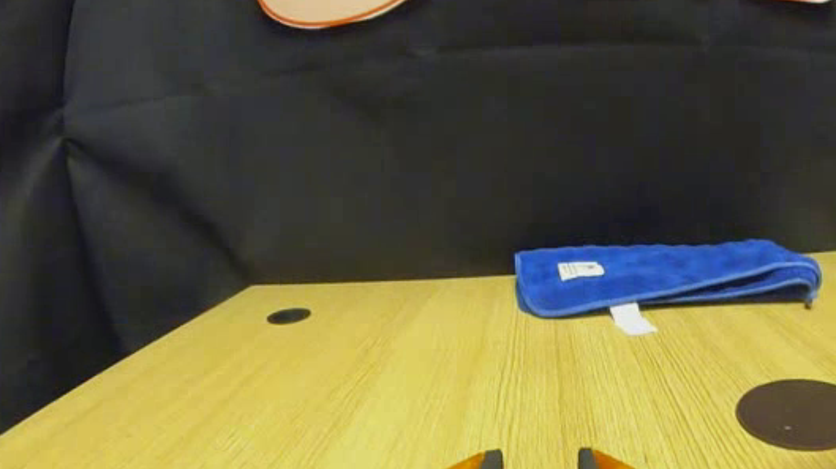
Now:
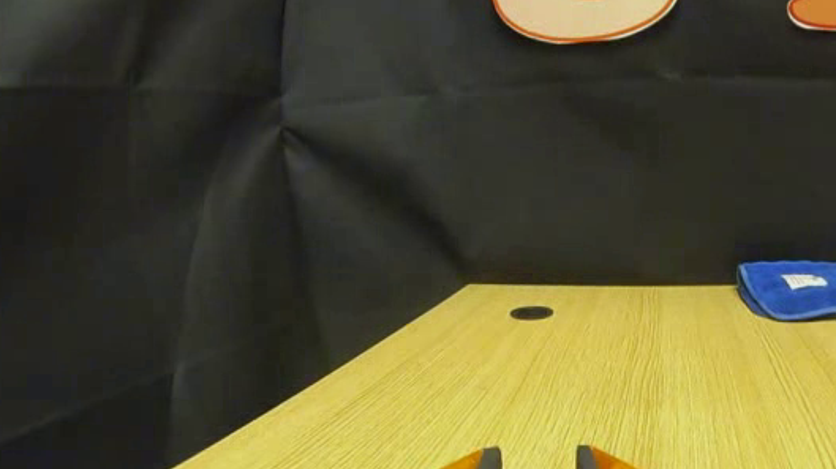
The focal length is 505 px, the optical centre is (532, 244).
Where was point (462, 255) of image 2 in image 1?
[238, 257]
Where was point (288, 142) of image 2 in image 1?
[70, 153]
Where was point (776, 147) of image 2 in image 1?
[543, 123]
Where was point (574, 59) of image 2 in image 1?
[333, 44]
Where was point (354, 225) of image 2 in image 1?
[134, 233]
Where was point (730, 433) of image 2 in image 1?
[408, 463]
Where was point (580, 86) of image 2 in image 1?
[333, 71]
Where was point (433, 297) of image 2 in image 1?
[210, 303]
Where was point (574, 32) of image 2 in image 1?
[329, 15]
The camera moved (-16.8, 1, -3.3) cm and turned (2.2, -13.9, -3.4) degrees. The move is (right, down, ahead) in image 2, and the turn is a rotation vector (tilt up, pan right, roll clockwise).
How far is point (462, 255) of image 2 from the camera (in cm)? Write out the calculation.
In image 1: (238, 257)
Lens distortion: too large to triangulate
Depth: about 80.2 cm
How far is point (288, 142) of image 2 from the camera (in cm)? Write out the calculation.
In image 1: (70, 153)
Lens distortion: too large to triangulate
Depth: about 73.4 cm
